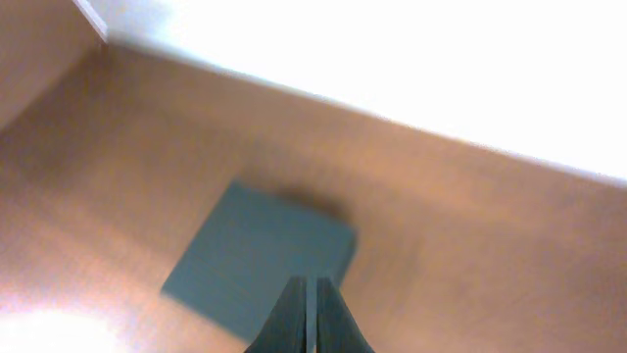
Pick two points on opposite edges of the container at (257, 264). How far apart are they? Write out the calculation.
True span ≈ 18.4 cm
Opposite edges: (225, 328), (299, 204)
Span in the image = √((299 - 225)² + (328 - 204)²) = 144 px
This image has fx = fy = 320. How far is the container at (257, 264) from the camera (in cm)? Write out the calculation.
Distance = focal length · true span / span in the image = 320 · 18.4 / 144 = 40.9 cm
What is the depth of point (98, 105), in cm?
76.0
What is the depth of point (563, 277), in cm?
43.6
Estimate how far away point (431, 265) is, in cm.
46.9
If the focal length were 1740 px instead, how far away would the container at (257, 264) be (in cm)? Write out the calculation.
Distance = focal length · true span / span in the image = 1740 · 18.4 / 144 = 222.3 cm
